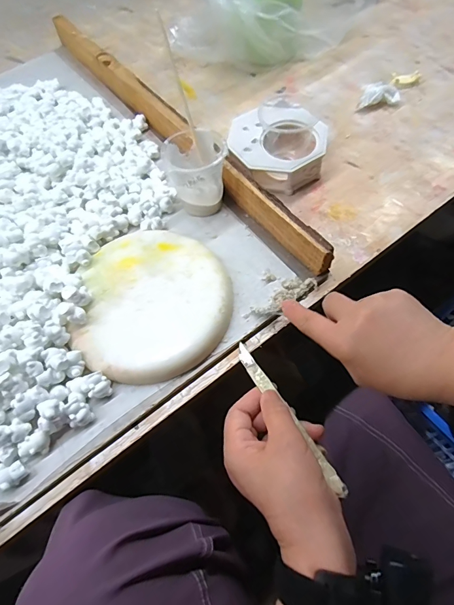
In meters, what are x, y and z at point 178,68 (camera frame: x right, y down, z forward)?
(-0.076, -0.364, 0.589)

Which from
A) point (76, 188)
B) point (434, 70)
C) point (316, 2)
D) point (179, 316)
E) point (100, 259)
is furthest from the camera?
point (316, 2)

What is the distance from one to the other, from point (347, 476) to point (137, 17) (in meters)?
0.816

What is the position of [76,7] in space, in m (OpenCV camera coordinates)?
(-0.275, -0.539, 0.693)

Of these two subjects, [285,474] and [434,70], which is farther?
[434,70]

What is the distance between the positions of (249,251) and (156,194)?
0.430ft

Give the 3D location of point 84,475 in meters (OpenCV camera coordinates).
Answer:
(-0.120, 0.146, 0.318)

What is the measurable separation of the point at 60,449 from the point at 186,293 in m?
0.174

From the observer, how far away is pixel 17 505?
0.306 m

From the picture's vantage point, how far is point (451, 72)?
561 millimetres

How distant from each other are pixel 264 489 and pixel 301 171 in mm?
343

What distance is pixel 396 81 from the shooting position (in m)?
0.538

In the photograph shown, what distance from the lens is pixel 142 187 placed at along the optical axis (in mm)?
452

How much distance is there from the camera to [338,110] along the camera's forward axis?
0.521 m

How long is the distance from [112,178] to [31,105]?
7.85 inches

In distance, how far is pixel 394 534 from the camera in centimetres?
41.8

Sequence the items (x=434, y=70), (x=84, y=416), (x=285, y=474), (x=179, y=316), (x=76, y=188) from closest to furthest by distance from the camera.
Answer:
(x=285, y=474)
(x=84, y=416)
(x=179, y=316)
(x=76, y=188)
(x=434, y=70)

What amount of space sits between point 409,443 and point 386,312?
251 mm

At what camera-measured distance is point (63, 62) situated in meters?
0.609

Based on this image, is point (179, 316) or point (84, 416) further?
point (179, 316)

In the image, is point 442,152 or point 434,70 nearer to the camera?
point 442,152

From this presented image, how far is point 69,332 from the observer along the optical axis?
14.05 inches

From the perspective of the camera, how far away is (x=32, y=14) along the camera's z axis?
2.303 ft
